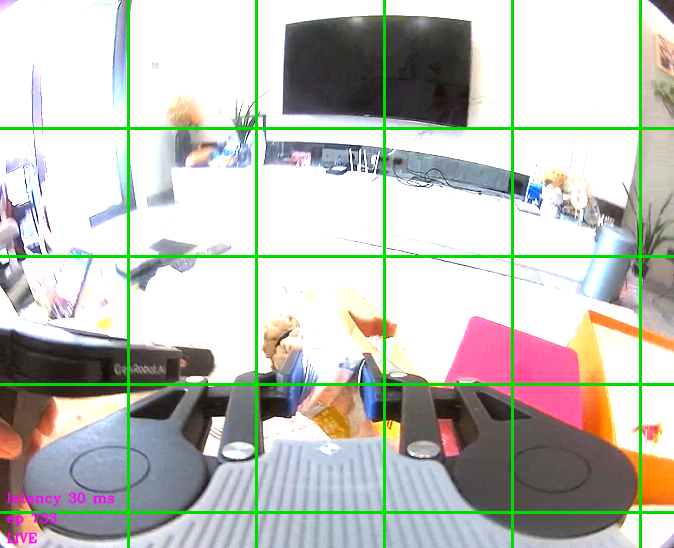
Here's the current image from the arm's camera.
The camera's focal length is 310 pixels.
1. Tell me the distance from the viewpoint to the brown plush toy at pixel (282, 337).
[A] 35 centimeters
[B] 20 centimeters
A
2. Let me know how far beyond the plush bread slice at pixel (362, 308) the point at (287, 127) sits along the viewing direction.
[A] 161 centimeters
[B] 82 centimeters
A
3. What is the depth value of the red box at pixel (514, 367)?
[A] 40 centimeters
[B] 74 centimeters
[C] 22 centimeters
C
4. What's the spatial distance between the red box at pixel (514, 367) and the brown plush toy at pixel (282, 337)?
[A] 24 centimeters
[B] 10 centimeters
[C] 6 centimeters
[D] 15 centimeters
A
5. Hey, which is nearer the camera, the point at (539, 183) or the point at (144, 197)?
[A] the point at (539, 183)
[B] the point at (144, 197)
A
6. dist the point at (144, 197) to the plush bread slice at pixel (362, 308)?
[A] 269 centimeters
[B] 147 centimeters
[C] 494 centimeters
A
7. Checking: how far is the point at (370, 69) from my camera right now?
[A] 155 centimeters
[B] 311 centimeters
A
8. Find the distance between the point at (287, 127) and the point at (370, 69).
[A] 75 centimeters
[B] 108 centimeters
A
